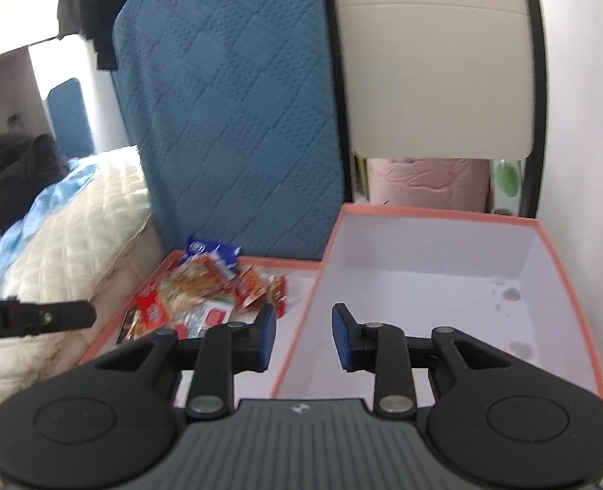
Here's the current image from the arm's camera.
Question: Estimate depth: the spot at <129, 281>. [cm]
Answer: Its depth is about 49.8 centimetres.

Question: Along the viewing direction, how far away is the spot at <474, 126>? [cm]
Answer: Roughly 39.8 centimetres from the viewpoint.

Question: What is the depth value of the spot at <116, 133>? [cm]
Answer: Roughly 213.2 centimetres.

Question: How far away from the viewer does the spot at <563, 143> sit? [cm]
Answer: It's 53.1 centimetres away.

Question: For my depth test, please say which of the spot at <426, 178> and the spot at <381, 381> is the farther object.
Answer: Farther: the spot at <426, 178>

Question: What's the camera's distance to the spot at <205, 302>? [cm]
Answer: Depth: 47.5 centimetres.

